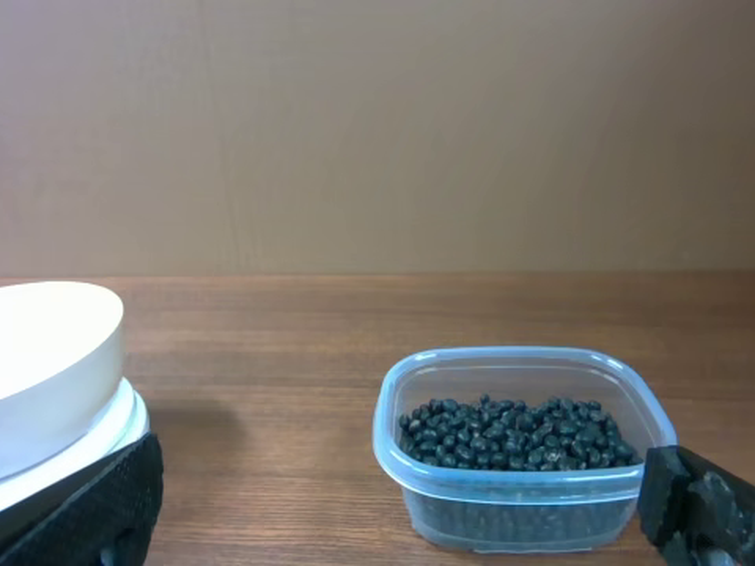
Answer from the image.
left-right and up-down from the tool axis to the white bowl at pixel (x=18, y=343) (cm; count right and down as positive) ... -29.7, 12.9
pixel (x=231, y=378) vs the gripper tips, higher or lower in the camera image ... higher
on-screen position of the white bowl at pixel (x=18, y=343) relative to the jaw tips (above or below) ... above
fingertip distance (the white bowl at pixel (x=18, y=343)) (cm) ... 41.1
